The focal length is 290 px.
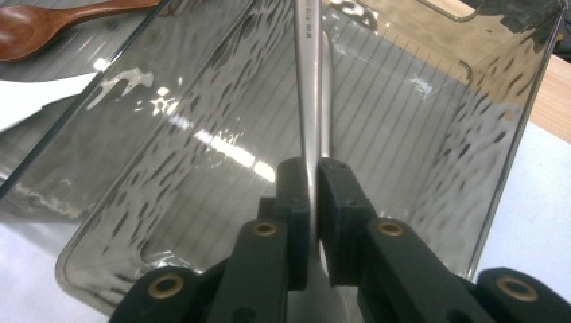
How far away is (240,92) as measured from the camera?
8.09 inches

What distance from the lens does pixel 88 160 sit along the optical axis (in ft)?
0.508

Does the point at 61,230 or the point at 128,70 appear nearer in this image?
the point at 128,70

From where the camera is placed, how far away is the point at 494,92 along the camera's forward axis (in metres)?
0.192

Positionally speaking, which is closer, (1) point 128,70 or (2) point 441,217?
(1) point 128,70

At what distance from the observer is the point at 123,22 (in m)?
0.220

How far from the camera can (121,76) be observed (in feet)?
0.469

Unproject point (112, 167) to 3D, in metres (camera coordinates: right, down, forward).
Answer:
(-0.106, 0.004, 0.179)

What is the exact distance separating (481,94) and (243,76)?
169mm

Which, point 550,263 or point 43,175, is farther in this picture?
point 550,263

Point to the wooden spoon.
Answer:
[63, 20]

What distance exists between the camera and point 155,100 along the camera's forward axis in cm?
18.2

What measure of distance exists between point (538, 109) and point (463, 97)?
70 millimetres

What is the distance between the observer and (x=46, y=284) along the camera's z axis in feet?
0.587

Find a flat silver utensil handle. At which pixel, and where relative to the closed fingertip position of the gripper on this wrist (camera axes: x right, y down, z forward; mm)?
(310, 81), offset (-1, -31, -24)

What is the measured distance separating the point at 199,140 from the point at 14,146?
0.126 metres

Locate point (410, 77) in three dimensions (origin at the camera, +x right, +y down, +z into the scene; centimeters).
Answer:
(10.0, -6.7, 23.3)

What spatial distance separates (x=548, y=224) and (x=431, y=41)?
6.60 inches

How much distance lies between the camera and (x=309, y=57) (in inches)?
3.45
